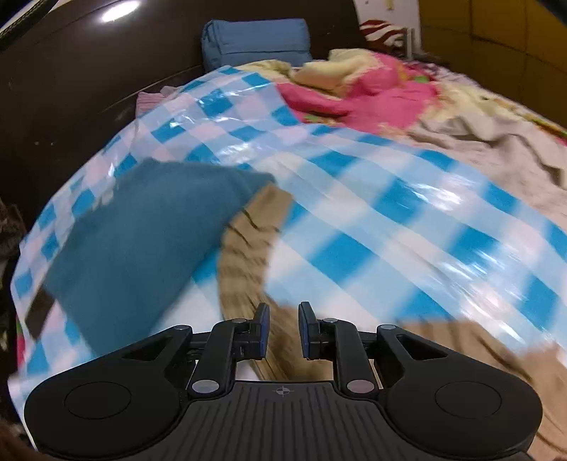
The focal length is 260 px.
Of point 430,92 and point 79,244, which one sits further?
point 430,92

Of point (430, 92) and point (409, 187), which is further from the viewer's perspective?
point (430, 92)

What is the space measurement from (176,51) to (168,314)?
759mm

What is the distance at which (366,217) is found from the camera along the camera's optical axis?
0.30m

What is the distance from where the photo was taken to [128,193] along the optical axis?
309 millimetres

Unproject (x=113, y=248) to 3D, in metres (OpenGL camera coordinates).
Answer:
(-0.196, -0.005, -0.259)

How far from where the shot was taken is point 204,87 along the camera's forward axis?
45.7 centimetres

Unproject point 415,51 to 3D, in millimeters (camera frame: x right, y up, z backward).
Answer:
(665, 974, -939)

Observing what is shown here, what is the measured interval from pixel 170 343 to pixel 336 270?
0.687 feet

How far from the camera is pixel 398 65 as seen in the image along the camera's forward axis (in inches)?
21.35

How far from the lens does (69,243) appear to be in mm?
285

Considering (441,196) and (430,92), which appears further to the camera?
(430,92)

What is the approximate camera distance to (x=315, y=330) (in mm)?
95

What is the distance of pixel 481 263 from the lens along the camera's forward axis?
22.5 cm

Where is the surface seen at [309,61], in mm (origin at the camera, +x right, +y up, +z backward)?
(86, 617, -730)

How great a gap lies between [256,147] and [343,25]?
0.97 metres

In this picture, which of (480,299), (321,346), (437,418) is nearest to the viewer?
(437,418)

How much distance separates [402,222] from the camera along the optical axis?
0.28 meters

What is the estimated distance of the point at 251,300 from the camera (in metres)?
0.23

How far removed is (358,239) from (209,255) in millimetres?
170

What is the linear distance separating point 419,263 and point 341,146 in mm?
220

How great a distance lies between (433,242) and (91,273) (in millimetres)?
393

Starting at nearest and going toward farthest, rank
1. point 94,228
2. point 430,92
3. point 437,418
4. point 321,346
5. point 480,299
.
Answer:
point 437,418
point 321,346
point 480,299
point 94,228
point 430,92
